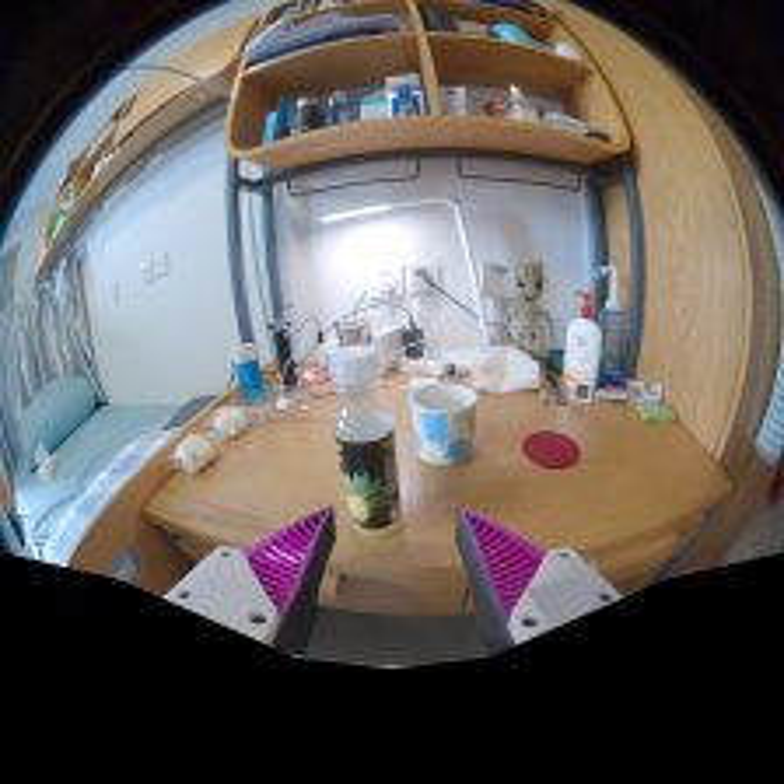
object length the white cup at (442, 414): 4.1 inches
estimated width of the bottle at (362, 425): 1.7 inches
width across the white cup at (442, 414): 2.9 inches
the bottle at (362, 425) depth value: 9.1 inches
spatial distance the red coaster at (547, 449) to the bottle at (362, 425): 12.3 inches
the red coaster z distance from camera: 16.0 inches
